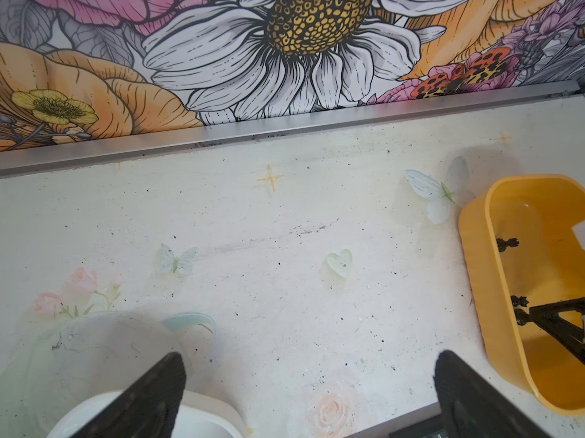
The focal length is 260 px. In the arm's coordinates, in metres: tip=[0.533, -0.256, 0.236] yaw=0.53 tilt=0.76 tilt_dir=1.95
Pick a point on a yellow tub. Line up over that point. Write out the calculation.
Yellow tub: pixel (529, 208)
Where the gripper would land: (281, 324)
Offset right in the image ≈ 0.360 m
Offset up in the image ≈ 0.146 m
Image right, in the arm's axes = (cos(yaw), sin(yaw)) = (cos(0.53), sin(0.53)) = (0.863, 0.506)
Image up, in the arm's axes = (-sin(yaw), cos(yaw)) = (-0.506, 0.863)
Move = offset right × image right + offset up × image up = 0.360 × (0.863, 0.506) + 0.146 × (-0.506, 0.863) = (0.237, 0.308) m
New position = tip + move = (0.533, -0.256) + (0.237, 0.308) = (0.770, 0.052) m
Distance to move = √(0.237² + 0.308²) = 0.389 m
Lined up before moving (within 0.02 m)? 0.389 ≥ 0.02, so no
